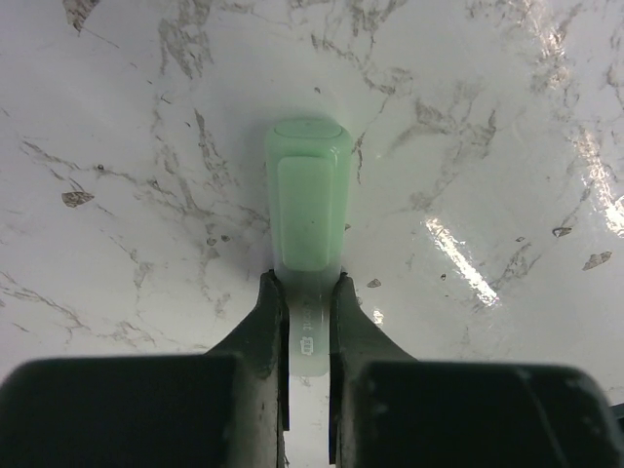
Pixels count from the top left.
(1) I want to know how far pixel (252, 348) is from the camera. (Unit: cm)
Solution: 8.4 cm.
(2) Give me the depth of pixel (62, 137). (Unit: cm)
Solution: 11.1 cm.
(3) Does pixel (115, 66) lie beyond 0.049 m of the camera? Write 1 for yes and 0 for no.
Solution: 1
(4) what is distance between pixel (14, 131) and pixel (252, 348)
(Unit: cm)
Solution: 9.5 cm.
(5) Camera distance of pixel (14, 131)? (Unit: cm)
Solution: 10.9 cm.
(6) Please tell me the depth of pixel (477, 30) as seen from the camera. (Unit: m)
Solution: 0.094 m.
